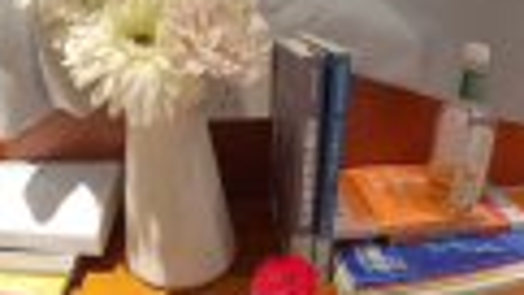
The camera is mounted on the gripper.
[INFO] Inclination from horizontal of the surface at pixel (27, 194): 9°
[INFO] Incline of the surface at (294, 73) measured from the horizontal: 90°
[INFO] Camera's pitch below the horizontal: 23°
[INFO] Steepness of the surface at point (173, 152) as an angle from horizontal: 82°
